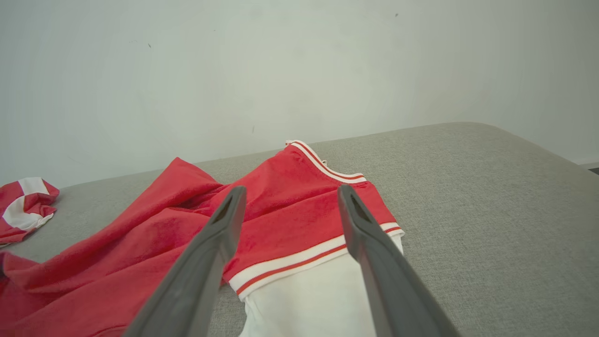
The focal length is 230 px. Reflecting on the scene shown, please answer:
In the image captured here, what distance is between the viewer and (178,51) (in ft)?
1.729

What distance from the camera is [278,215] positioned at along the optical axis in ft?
0.737

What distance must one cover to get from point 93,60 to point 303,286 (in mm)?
729

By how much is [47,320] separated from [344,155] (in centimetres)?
37.7

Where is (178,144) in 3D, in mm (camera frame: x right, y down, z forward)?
(-340, -117, 643)

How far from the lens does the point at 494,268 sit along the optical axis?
175mm

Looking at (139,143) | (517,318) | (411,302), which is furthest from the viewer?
(139,143)

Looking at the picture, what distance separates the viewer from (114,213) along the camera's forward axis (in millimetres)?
330

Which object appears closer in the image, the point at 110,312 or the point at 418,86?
the point at 110,312

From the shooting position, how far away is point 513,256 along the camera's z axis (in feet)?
0.589

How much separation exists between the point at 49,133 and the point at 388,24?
3.116 ft

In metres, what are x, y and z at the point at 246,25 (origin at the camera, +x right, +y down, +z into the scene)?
(-0.117, -0.354, 0.500)

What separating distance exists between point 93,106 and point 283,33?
0.533 m

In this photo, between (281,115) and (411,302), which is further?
(281,115)

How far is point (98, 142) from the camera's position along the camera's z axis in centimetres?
64.3

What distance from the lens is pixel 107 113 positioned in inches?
23.65

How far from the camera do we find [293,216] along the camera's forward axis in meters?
0.225

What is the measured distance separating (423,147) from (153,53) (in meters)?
0.620

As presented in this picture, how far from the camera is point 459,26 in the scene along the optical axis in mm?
483

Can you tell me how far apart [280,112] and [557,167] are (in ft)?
1.699

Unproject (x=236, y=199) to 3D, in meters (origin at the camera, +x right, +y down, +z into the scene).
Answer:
(-0.028, 0.006, 0.100)

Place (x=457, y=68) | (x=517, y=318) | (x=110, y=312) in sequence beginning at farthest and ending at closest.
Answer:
1. (x=457, y=68)
2. (x=110, y=312)
3. (x=517, y=318)

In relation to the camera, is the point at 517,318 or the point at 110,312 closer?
the point at 517,318
